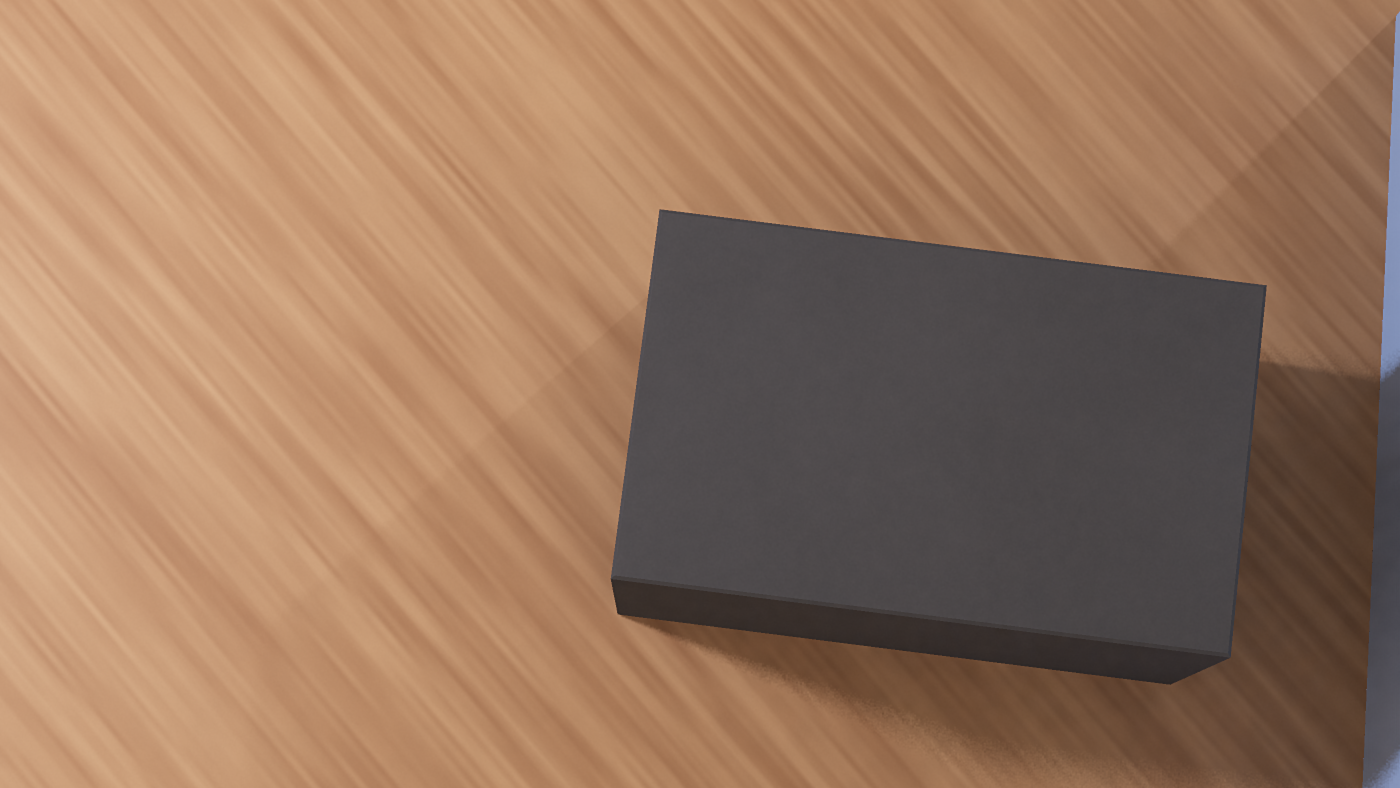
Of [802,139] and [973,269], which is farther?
[802,139]

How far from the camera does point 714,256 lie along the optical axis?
0.678 metres

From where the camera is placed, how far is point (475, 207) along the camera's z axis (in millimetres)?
765

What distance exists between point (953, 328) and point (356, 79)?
7.24 inches

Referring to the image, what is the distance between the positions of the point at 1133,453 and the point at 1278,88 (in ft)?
0.475

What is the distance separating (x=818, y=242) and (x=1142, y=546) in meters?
0.098

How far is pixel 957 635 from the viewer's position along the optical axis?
2.272 feet

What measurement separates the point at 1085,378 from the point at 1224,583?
0.054 metres

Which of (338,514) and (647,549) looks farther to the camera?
(338,514)

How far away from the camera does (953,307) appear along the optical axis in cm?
67.6

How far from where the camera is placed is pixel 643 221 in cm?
76.5

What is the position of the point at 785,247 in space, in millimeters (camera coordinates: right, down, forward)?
(19, -33, 678)

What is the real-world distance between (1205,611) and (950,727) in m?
0.099

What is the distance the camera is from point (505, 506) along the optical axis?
29.63 inches

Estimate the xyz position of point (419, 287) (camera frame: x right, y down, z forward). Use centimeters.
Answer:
(-7.0, -2.7, 76.2)

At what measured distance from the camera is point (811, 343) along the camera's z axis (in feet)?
2.214

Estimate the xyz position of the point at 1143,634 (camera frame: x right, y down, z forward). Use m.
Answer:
(0.097, 0.053, 0.665)

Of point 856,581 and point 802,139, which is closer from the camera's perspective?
point 856,581

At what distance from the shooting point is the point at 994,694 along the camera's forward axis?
74.6 cm

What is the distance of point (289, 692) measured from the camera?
744 mm

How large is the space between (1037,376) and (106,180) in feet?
0.811
